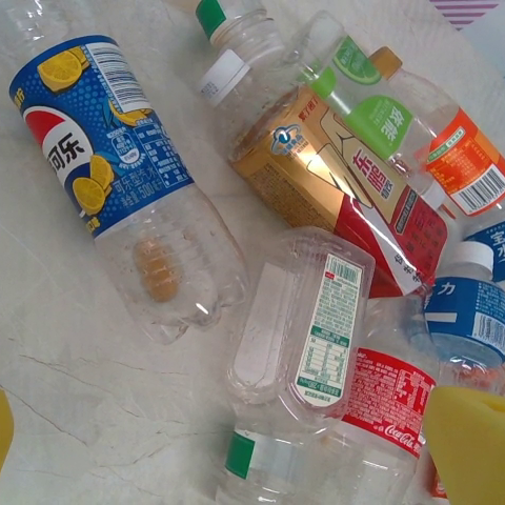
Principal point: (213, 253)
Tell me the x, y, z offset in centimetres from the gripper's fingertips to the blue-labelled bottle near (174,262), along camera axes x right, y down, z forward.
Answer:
(-1.8, -3.1, 8.7)
